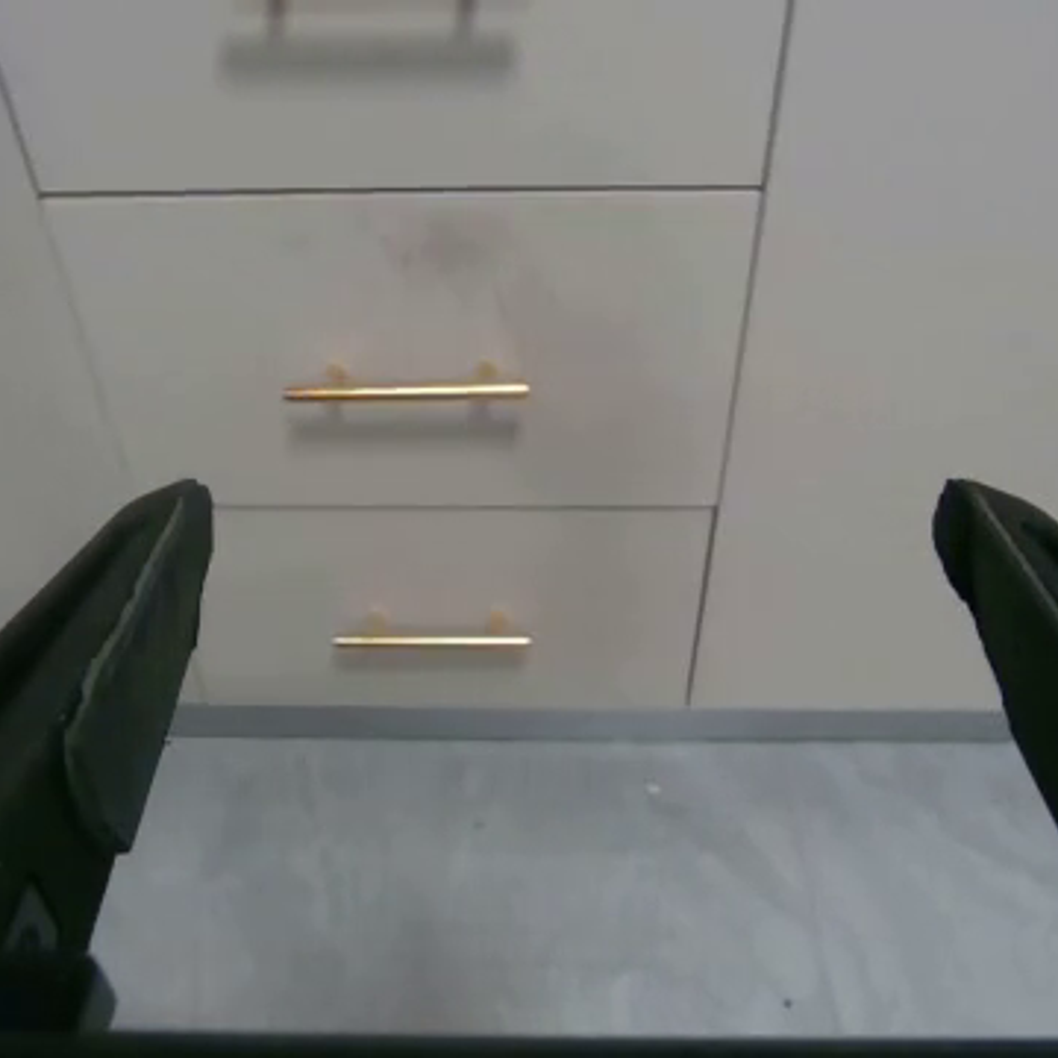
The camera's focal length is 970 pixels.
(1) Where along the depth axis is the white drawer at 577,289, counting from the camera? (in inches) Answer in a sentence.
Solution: The white drawer at 577,289 appears at a camera distance of 23.0 inches.
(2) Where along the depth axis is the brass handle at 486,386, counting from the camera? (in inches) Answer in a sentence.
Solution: The brass handle at 486,386 appears at a camera distance of 24.7 inches.
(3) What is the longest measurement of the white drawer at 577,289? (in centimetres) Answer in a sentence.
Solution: Based on the photo, the length of the white drawer at 577,289 is estimated at 40.7 centimetres.
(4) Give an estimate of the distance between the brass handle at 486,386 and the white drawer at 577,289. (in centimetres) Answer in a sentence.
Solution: The white drawer at 577,289 lies at a distance from the brass handle at 486,386 of about 8.9 centimetres.
